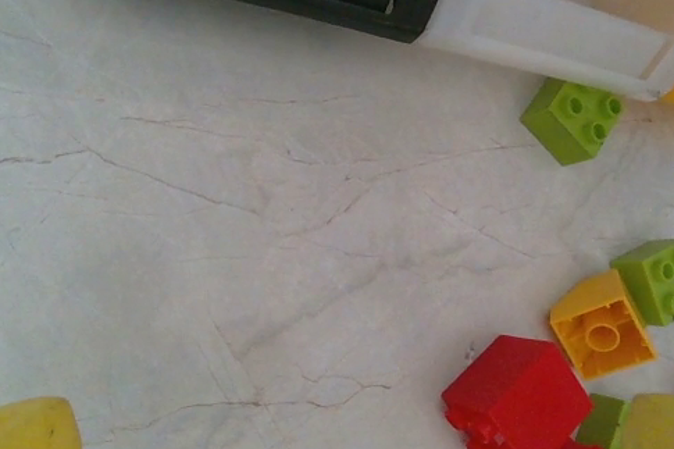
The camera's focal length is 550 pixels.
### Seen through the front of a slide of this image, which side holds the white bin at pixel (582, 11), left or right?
right

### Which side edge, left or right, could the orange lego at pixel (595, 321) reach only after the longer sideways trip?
left

